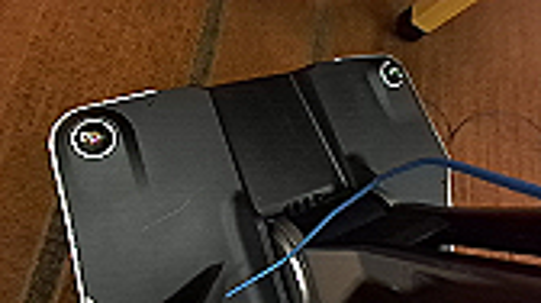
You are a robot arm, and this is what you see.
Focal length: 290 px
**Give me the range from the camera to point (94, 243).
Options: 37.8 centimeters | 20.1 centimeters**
37.8 centimeters

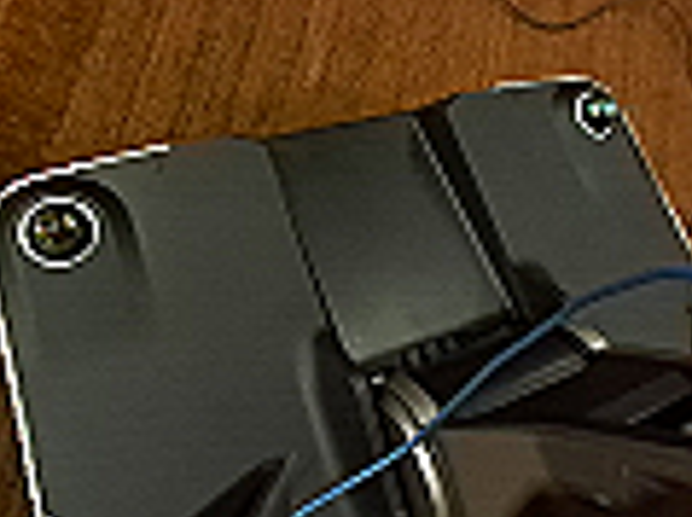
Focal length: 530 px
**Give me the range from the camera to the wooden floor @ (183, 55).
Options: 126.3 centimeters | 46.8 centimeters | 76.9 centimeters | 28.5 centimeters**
76.9 centimeters

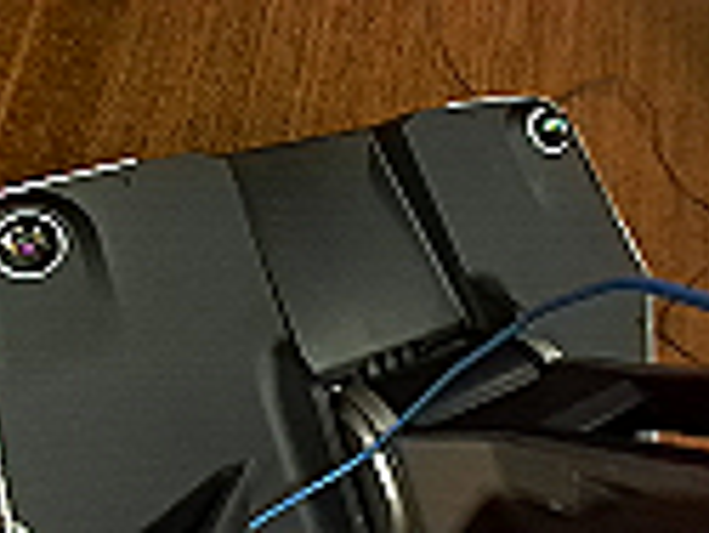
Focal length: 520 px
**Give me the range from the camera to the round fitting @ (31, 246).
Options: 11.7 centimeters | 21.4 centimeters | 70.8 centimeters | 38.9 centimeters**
38.9 centimeters

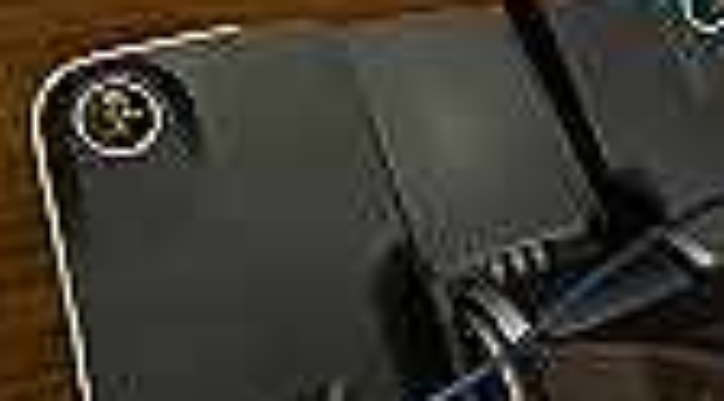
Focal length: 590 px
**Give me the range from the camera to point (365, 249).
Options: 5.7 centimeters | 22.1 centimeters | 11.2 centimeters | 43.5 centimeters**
43.5 centimeters

